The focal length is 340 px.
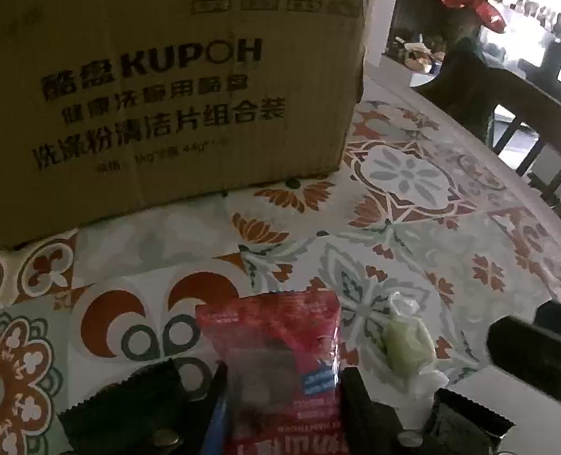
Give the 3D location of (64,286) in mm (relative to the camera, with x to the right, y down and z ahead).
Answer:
(-112, 25, 146)

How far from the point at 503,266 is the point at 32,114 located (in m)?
0.274

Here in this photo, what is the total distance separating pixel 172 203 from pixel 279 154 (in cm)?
6.9

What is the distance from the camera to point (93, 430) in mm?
88

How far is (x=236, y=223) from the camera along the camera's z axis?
0.603ft

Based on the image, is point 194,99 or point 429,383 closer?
point 429,383

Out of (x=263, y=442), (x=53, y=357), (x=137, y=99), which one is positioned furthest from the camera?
(x=137, y=99)

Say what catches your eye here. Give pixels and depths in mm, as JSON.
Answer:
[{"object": "red snack packet", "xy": [281, 400], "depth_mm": 94}, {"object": "cardboard box", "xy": [149, 84], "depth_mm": 138}, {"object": "pale green wrapped candy", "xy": [405, 346], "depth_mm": 124}]

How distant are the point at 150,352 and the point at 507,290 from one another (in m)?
0.196

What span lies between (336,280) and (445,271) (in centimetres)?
6.6

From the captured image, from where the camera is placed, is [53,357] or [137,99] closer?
[53,357]

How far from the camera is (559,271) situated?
0.183 meters

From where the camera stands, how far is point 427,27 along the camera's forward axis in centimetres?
204.3

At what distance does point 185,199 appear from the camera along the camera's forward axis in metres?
0.198

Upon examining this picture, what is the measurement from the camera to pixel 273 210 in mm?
195

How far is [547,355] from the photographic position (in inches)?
2.78

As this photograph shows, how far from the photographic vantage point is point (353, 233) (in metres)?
0.185

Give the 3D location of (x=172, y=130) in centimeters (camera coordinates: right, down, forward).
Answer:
(-5.4, -5.1, 16.0)
